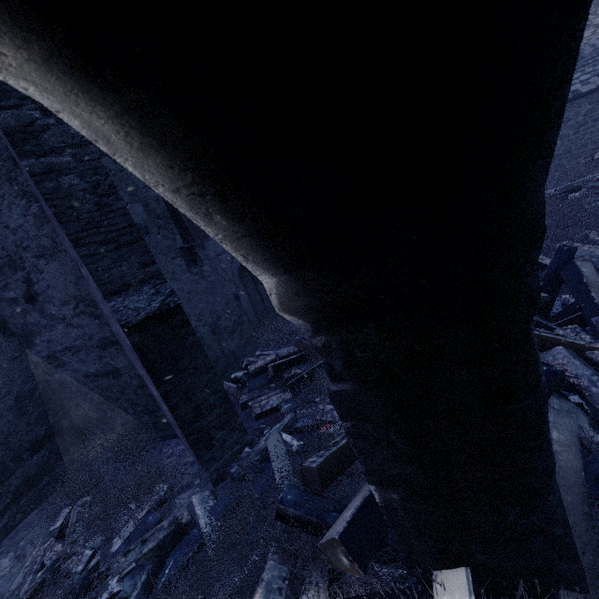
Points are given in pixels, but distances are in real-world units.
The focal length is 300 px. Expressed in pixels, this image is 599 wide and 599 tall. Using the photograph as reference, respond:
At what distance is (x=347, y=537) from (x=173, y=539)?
6.50ft

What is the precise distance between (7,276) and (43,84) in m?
5.56

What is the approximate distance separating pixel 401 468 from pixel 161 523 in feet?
9.29

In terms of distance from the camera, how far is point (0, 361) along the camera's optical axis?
4.55 meters

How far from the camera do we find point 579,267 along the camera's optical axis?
3648mm

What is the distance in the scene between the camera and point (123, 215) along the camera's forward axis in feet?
10.3

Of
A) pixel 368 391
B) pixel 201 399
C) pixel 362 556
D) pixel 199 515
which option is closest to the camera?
pixel 368 391

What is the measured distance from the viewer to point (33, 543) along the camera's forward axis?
3.65 m

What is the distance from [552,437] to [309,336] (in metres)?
1.83

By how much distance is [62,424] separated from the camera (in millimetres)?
5035

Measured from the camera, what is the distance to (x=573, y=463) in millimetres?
1825

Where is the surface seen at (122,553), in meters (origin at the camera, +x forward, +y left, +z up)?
(2.82, 1.67, -2.39)

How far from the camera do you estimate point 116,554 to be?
286cm

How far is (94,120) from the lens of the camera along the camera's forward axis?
0.56 metres

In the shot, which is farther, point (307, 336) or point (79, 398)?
point (79, 398)

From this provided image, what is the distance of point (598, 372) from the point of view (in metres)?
2.48

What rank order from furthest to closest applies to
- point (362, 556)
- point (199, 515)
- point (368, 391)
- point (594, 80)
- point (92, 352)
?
1. point (594, 80)
2. point (92, 352)
3. point (199, 515)
4. point (362, 556)
5. point (368, 391)

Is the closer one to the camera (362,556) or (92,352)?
(362,556)

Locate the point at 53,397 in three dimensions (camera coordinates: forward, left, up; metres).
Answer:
(5.05, 4.14, -1.65)

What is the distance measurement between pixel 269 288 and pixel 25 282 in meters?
5.08

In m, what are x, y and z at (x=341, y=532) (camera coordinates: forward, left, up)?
(1.76, -0.24, -1.37)

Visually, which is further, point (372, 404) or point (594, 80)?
point (594, 80)

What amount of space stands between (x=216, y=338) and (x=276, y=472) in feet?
10.6
